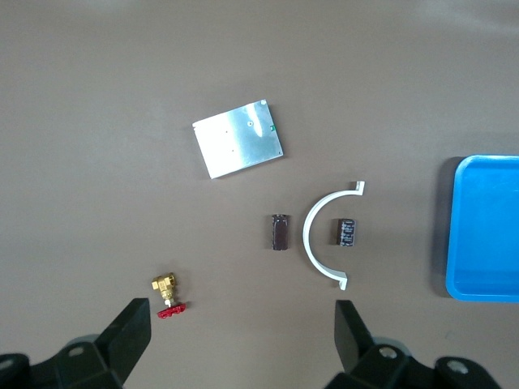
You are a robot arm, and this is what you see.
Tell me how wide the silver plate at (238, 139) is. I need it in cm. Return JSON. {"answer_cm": 12.8}
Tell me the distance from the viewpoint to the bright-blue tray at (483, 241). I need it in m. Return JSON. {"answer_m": 0.581}
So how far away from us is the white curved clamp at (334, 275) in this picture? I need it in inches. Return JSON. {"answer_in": 22.2}
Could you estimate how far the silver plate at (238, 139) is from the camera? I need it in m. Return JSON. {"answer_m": 0.528}
